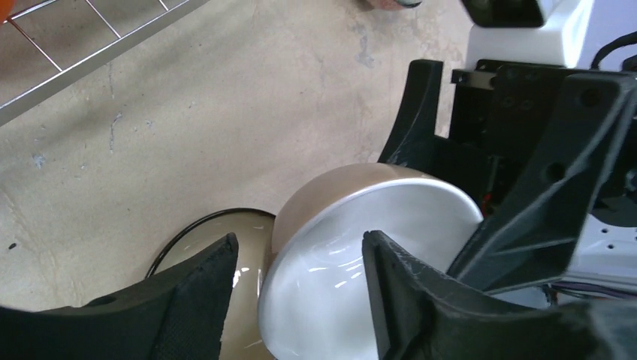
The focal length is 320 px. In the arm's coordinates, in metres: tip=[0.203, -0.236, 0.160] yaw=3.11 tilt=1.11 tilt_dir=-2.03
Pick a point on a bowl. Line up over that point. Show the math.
Bowl: at (317, 288)
Where the gripper would land: (195, 231)
Offset right in the picture ≈ 0.019 m
Offset up in the picture ≈ -0.027 m
Picture right, in the arm's axes = (cos(yaw), sin(yaw)) = (cos(3.11), sin(3.11)) = (-1.000, 0.032)
Picture up, in the arm's axes = (-sin(yaw), cos(yaw)) = (-0.032, -1.000)
Move = offset right × picture right + offset up × picture up = 0.019 × (-1.000, 0.032) + (-0.027) × (-0.032, -1.000) = (-0.018, 0.028) m
Goal = tip + move = (0.203, -0.236) + (-0.018, 0.028) = (0.185, -0.208) m
Distance to move = √((-0.018)² + 0.028²) = 0.033 m
Lined up before moving (within 0.02 m)? 0.033 ≥ 0.02, so no
